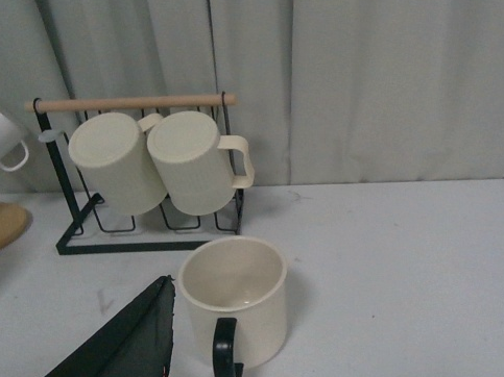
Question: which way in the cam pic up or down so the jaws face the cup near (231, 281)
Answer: down

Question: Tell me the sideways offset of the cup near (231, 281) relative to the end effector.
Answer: left 7.2 centimetres

